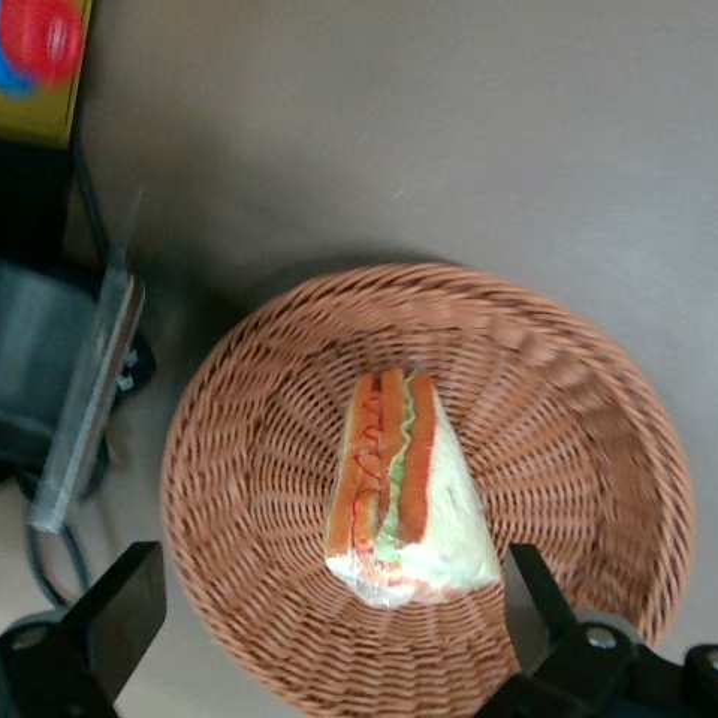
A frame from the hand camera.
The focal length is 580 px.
hey, could you tell me where the sandwich is compared to the gripper's fingertips? i'd like x, y, z in centimetres, with the camera's axes being x right, y down, z forward.
[2.2, 1.5, 7.5]
